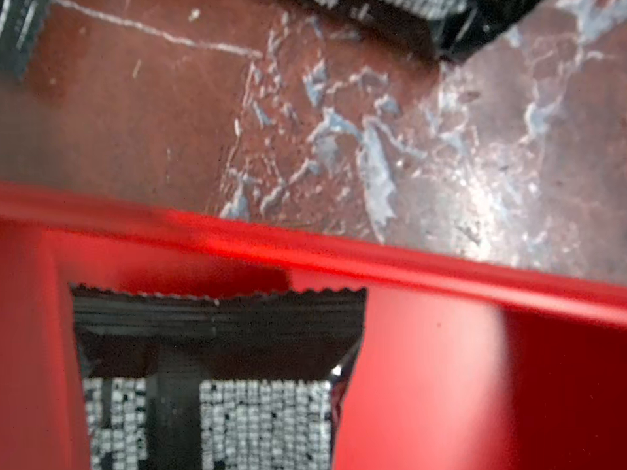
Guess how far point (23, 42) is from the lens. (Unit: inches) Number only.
3.3
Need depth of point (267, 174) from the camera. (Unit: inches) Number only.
4.0
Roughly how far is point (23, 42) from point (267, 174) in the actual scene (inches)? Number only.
2.3
